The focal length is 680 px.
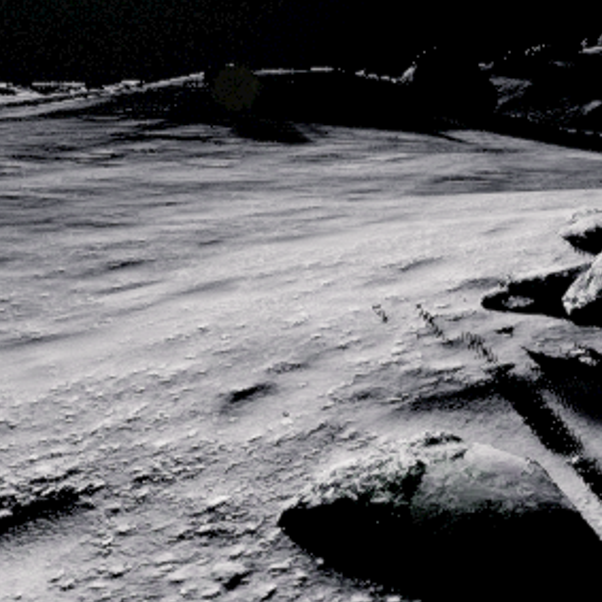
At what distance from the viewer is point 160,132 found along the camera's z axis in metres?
23.3

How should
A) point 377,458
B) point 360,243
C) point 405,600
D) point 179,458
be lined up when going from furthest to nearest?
point 360,243 > point 179,458 > point 377,458 > point 405,600

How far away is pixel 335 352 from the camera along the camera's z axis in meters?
4.61

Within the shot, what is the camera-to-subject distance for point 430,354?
4.31 m

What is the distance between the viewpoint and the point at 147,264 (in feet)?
28.9

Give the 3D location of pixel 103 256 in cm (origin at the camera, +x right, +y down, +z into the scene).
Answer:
(-275, -66, 937)

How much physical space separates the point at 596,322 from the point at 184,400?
7.76ft

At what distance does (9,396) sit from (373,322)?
2.60 m

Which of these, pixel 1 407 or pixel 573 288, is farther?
pixel 1 407

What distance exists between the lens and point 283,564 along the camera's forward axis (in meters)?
2.70

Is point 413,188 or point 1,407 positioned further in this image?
point 413,188

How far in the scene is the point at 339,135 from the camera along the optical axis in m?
23.2

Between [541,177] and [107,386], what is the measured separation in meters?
12.2

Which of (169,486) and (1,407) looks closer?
(169,486)

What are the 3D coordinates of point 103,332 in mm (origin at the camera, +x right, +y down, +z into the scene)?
(-1736, 242, 6024)

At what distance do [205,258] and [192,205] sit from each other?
4.57 meters

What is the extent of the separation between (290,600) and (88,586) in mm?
805

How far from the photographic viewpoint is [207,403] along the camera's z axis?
164 inches

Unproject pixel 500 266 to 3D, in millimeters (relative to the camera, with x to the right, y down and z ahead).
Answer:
(1669, -323, 5809)

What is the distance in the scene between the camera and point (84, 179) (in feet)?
52.9

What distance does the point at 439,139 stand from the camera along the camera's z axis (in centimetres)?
2276

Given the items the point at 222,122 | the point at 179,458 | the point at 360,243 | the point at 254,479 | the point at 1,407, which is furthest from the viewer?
the point at 222,122

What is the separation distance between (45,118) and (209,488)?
27443 mm
